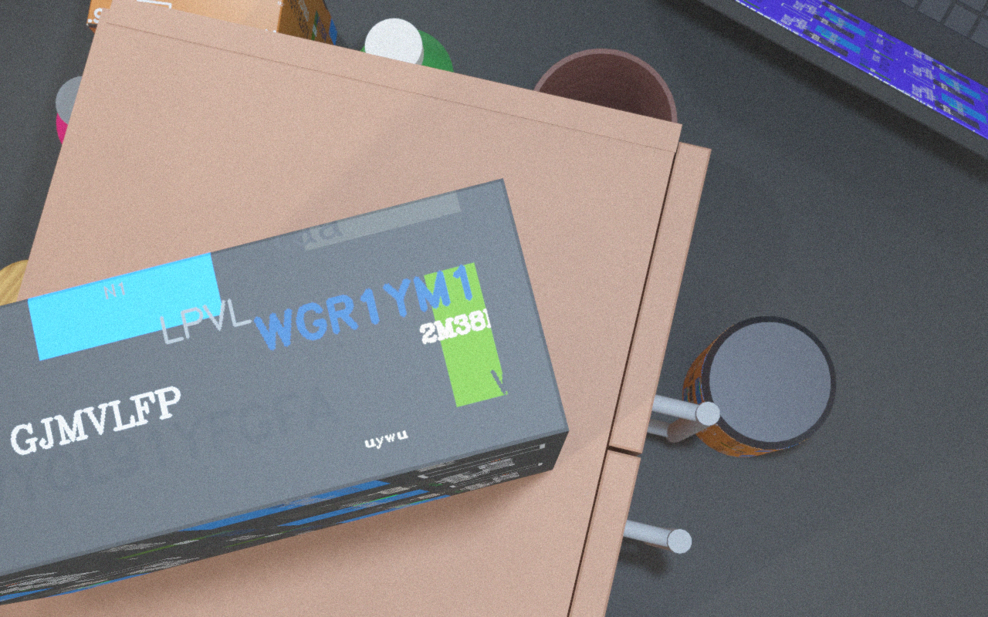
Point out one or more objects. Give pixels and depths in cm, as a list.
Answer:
- can [762, 386]: 76.8 cm

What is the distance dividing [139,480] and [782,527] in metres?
0.62

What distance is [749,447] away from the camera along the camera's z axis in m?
0.77

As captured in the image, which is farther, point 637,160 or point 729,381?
point 729,381

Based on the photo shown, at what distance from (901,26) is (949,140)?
0.259 ft

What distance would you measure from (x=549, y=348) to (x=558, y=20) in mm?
389

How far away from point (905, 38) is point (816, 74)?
59 millimetres

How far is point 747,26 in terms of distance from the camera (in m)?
0.71

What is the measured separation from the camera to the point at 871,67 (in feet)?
2.39

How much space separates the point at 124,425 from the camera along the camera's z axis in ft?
1.00

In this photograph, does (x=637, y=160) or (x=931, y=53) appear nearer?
(x=637, y=160)

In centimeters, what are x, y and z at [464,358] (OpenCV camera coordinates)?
(-0.6, 1.1, 30.5)

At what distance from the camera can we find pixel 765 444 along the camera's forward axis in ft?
2.51

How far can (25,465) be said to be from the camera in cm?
30.4

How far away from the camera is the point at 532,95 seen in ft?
1.97

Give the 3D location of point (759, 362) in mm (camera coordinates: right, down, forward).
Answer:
(146, 29, 770)

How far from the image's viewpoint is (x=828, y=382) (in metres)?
0.77

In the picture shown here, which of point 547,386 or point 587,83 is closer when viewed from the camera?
point 547,386
